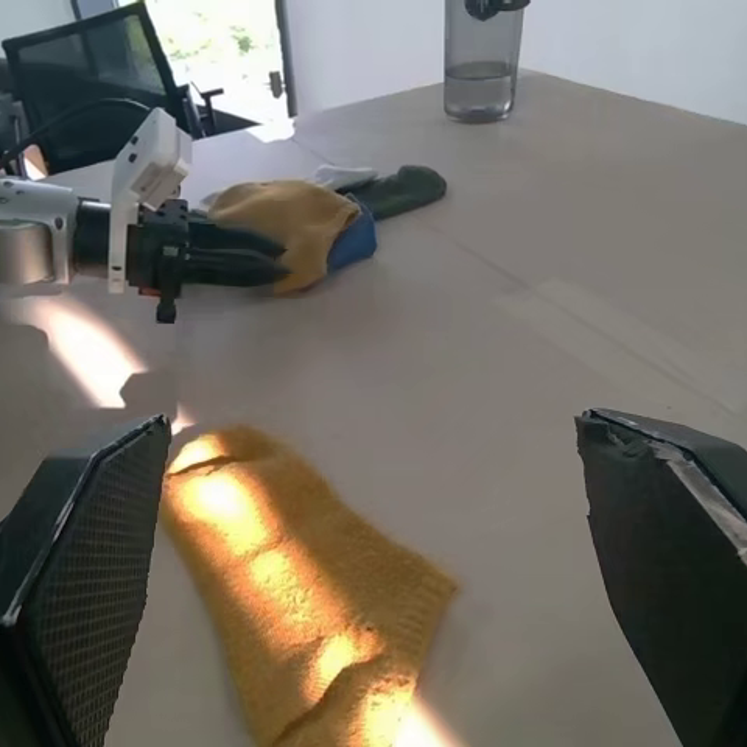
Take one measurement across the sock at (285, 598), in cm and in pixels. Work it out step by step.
Physical size ≈ 8.5 cm
Endpoints: (229, 668), (355, 513)
Size in pixels = √((355 - 229)² + (668 - 513)²) = 200 px
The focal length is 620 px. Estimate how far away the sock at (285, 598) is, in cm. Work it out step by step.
Distance from the camera = focal length × physical size / size in pixels = 620 × 8.5 / 200 = 26.4 cm
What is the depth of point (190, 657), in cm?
24.4
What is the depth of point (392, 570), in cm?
25.9
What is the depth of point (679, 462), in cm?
7.3
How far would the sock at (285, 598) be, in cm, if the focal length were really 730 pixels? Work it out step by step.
Distance from the camera = focal length × physical size / size in pixels = 730 × 8.5 / 200 = 31.0 cm
